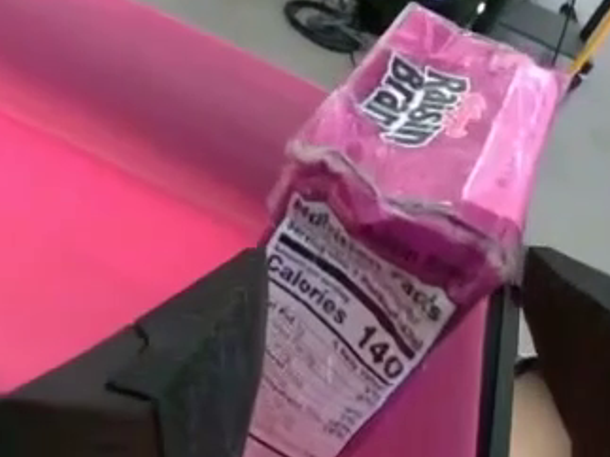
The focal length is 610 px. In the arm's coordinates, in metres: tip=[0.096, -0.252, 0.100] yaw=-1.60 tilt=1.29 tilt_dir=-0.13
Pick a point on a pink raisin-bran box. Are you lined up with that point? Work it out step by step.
Pink raisin-bran box: pixel (401, 233)
Going straight down, the gripper lands at: (394, 271)
Gap right in the picture ≈ -0.003 m
Gap up in the picture ≈ 0.000 m
Picture right, in the arm's axes = (cos(yaw), sin(yaw)) = (cos(-1.60), sin(-1.60)) = (-0.029, -1.000)
Picture up, in the arm's axes = (-sin(yaw), cos(yaw)) = (1.000, -0.029)
Move = gap right × picture right + gap up × picture up = -0.003 × (-0.029, -1.000) + 0.000 × (1.000, -0.029) = (0.000, 0.003) m
Goal = tip + move = (0.096, -0.252) + (0.000, 0.003) = (0.096, -0.249) m
Length of the move = √(0.000² + 0.003²) = 0.003 m
Lined up (within 0.02 m)? 0.003 < 0.02, so yes
